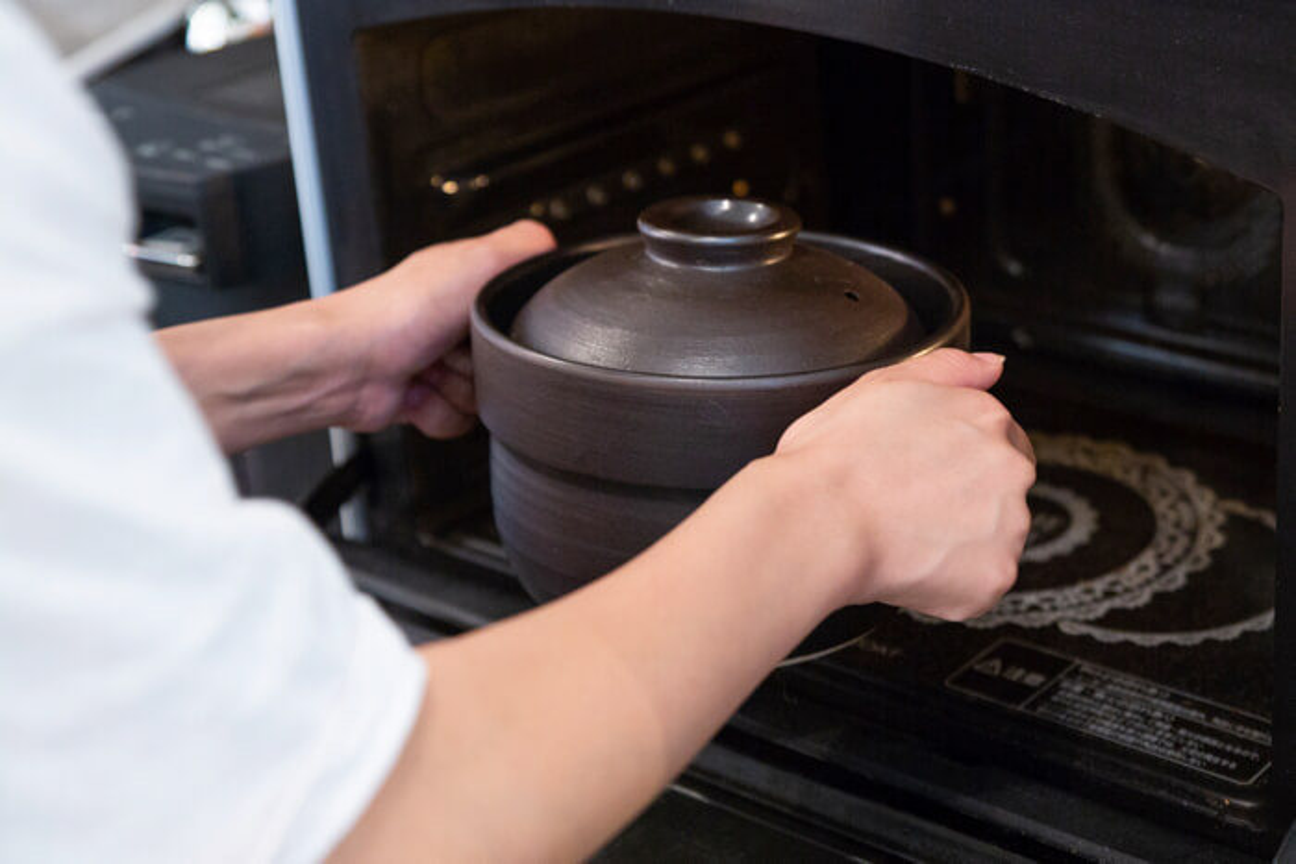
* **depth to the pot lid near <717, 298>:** 94 centimetres
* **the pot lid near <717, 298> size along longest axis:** 15 centimetres
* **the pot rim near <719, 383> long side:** 20 centimetres
